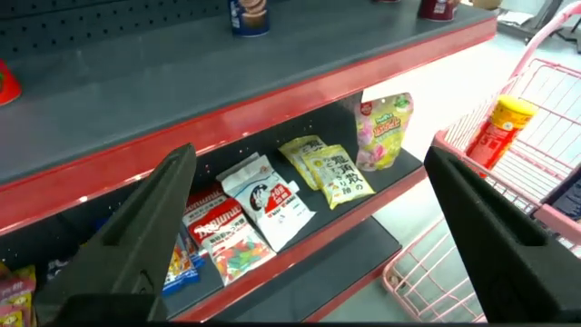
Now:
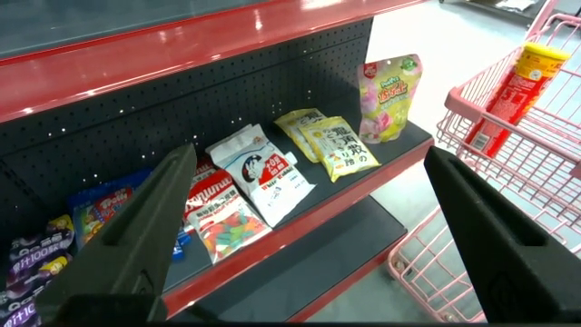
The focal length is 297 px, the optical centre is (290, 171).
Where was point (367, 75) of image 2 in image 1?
[363, 113]
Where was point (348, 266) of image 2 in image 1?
[345, 281]
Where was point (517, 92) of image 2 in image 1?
[493, 139]
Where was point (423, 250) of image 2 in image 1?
[416, 265]
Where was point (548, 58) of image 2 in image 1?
[518, 113]
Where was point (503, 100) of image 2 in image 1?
[481, 144]
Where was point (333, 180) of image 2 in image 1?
[332, 207]
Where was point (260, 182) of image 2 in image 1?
[266, 210]
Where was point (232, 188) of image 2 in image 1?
[241, 216]
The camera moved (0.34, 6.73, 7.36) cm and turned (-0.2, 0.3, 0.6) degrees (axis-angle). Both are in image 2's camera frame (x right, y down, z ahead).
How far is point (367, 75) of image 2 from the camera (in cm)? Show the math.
In image 1: (363, 113)
Lens distortion: small
With the camera's turn undone = (363, 113) rotated by (0.2, -0.3, -0.6) degrees = (361, 111)
Parallax in y = 111 - 75 = 36 px
Pixels from centre = 111 - 171 = -60 px
Depth = (focal length · move down - pixels from centre · move ahead) / parallax = (297 · 6.73 - (-60) · 7.36) / 36 = (1998.81 - (-441.6)) / 36 = 2440.41 / 36 = 67.8 cm
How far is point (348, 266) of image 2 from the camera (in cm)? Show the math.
In image 1: (345, 281)
Lens distortion: small
With the camera's turn undone = (345, 281) rotated by (0.2, -0.3, -0.6) degrees = (344, 279)
Parallax in y = 279 - 266 = 13 px
Pixels from centre = 279 - 171 = 108 px
Depth = (focal length · move down - pixels from centre · move ahead) / parallax = (297 · 6.73 - 108 · 7.36) / 13 = (1998.81 - 794.88) / 13 = 1203.93 / 13 = 92.6 cm
